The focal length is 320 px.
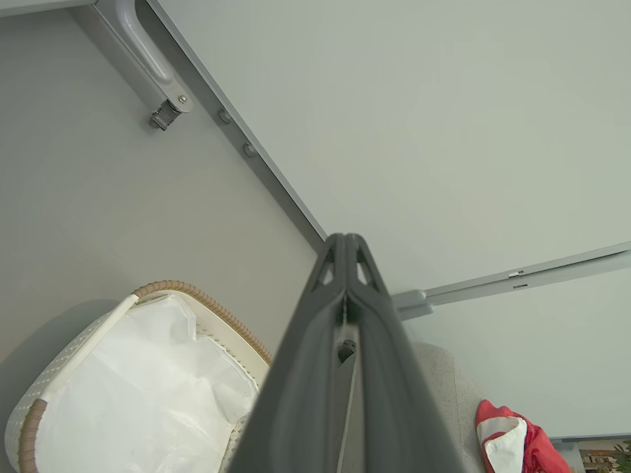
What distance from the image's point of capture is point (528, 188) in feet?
2.275

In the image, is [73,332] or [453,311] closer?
[73,332]

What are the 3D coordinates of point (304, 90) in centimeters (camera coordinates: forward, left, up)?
(70.9, 2.1, 31.7)

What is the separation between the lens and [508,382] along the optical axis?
110.2 centimetres

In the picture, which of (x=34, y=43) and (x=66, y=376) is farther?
(x=34, y=43)

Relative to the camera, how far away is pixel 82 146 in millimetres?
546

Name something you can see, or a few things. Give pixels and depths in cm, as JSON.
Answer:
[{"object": "clothing", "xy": [516, 444], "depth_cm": 51.8}, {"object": "basket", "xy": [178, 292], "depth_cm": 43.2}]

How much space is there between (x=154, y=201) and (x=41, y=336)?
287 mm

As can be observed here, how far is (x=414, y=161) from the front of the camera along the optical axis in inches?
28.81

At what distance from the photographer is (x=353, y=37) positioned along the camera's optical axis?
2.047 ft

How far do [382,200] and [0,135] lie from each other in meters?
0.711

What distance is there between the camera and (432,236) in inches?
32.73

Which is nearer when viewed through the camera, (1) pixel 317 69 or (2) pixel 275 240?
(1) pixel 317 69

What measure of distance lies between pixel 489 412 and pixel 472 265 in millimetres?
387

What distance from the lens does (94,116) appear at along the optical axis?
0.580m

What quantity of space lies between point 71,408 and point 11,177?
1.074ft

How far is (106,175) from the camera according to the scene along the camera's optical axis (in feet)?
1.845

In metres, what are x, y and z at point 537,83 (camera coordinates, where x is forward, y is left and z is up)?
(0.567, -0.415, 0.288)
